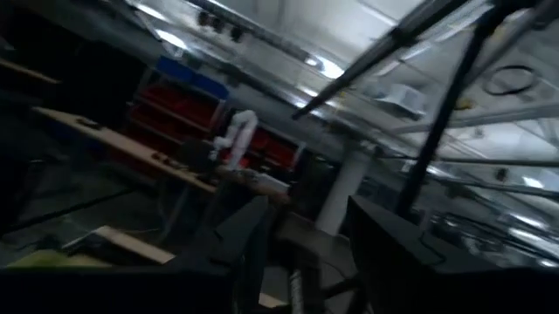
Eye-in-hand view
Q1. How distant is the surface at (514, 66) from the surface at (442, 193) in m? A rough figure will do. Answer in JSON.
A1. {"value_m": 2.7}

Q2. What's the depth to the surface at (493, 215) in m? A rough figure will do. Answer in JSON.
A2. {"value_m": 4.4}

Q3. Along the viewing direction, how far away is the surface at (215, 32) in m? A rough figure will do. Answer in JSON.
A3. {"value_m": 4.0}

